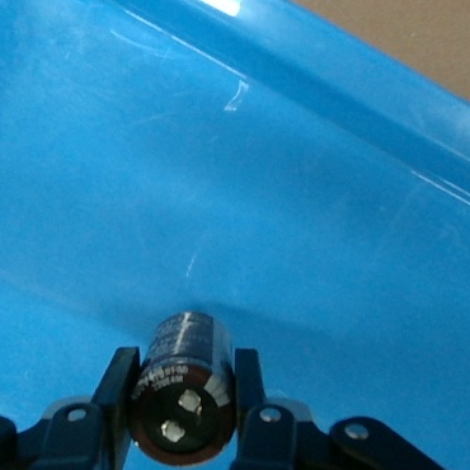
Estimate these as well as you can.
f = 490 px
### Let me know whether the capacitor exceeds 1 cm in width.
yes

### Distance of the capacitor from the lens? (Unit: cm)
13.2

